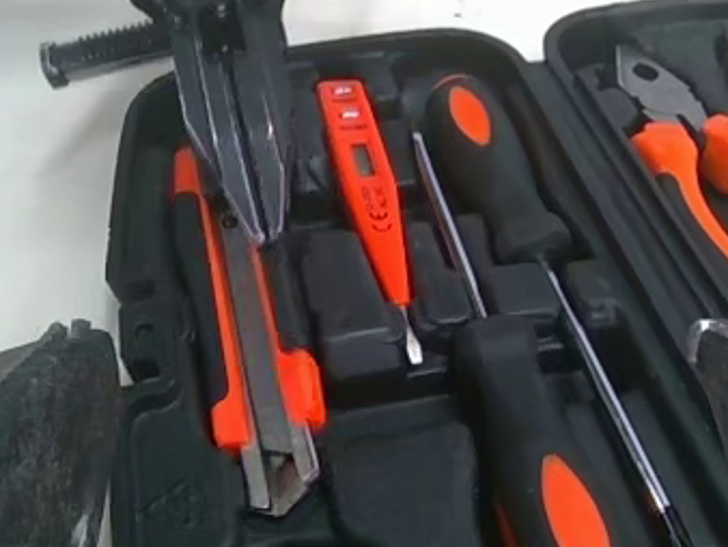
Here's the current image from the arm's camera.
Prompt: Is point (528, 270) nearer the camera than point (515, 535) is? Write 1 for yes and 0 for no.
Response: 0

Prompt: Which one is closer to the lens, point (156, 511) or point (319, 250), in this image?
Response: Should be point (156, 511).

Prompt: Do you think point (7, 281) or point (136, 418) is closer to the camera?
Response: I'd say point (136, 418).

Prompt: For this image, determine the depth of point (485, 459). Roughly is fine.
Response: The camera is 0.20 meters from point (485, 459).

